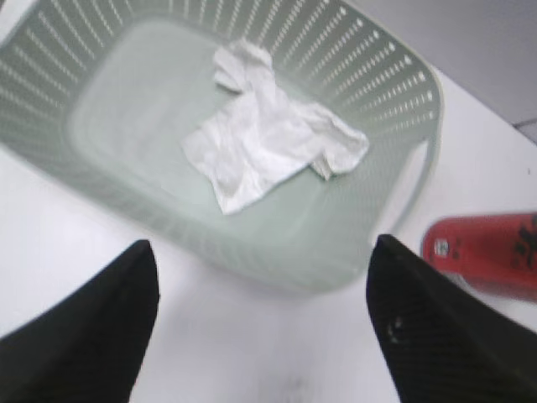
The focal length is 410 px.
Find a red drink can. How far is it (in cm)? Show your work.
Position in the image: (487, 251)
Endpoints: (479, 216), (479, 289)
Apparent span = 289 − 216 = 73 px
Real span ≈ 4.4 cm
Depth = focal length × real span / apparent span = 410 × 4.4 / 73 = 24.7 cm
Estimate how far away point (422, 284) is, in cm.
9.1
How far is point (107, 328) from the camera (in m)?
0.085
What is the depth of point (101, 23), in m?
0.251
